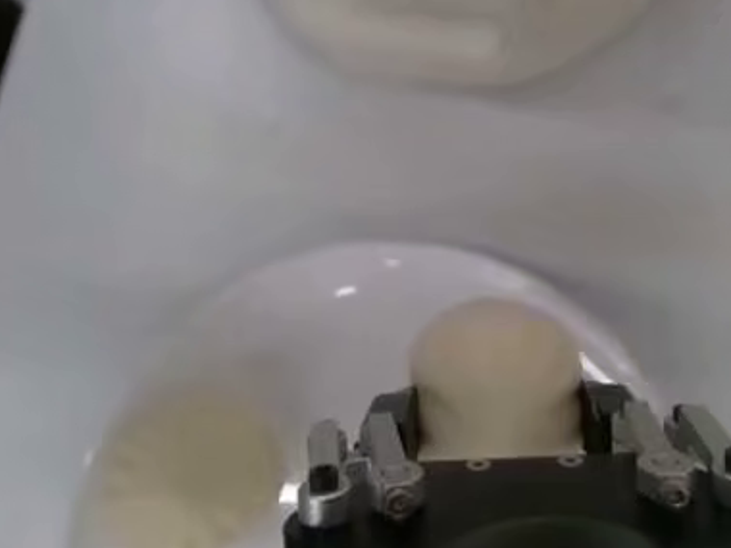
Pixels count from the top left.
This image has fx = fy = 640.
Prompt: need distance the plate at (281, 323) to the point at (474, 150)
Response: Roughly 148 millimeters

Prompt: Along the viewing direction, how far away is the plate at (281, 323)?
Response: Roughly 348 millimeters

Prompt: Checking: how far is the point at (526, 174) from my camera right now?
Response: Roughly 365 millimeters

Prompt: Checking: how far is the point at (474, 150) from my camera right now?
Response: Roughly 370 millimeters

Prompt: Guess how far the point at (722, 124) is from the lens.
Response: Roughly 361 millimeters

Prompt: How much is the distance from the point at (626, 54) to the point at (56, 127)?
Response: Roughly 338 millimeters

